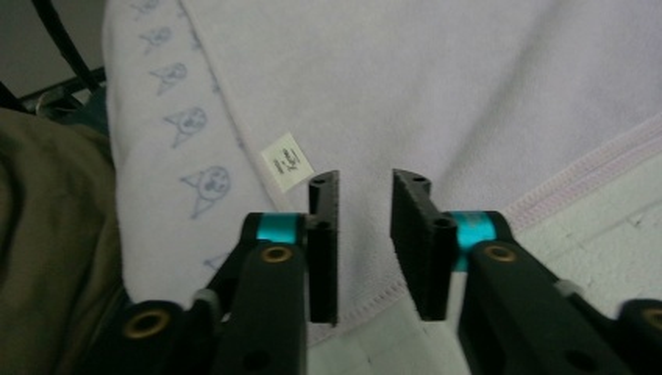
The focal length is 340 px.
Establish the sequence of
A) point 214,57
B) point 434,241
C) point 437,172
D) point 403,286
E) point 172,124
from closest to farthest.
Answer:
point 434,241 → point 403,286 → point 437,172 → point 172,124 → point 214,57

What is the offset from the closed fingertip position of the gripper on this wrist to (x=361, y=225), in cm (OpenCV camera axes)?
(0.5, 1.0, 3.7)

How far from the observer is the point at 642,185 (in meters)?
0.139

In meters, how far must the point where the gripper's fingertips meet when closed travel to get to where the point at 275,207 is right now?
0.060

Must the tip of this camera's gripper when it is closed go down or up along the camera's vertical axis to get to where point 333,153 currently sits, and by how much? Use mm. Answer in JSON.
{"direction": "up", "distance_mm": 23}

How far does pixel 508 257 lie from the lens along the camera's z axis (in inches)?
2.68

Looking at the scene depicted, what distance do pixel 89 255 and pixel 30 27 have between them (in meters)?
2.028

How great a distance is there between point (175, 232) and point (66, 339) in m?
0.148

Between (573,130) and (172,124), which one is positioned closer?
(573,130)

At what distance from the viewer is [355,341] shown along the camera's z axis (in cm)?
12.6

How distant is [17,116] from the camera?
0.967 feet

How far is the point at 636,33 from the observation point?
18.2cm

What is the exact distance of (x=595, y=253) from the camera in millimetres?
128

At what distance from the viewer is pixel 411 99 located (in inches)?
7.23

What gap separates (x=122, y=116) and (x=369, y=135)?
15.9 centimetres

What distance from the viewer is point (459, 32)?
0.676 feet

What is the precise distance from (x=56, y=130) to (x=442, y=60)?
325 mm

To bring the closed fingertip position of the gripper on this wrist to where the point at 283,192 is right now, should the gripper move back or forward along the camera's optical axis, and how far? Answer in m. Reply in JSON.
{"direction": "forward", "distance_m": 0.053}

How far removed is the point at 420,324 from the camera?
0.125m

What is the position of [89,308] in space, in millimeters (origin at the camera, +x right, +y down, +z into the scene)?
(-173, 87, 242)

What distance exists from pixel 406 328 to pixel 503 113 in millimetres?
116

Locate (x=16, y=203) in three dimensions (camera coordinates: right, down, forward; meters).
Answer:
(-0.226, 0.012, 0.243)

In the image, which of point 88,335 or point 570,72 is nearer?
point 570,72

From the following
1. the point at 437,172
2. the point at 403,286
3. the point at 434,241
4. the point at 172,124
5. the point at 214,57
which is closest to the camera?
the point at 434,241

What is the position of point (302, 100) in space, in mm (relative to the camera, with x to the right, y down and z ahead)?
(-16, -50, 196)

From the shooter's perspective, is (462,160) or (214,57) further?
(214,57)

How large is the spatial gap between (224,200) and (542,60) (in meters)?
0.185
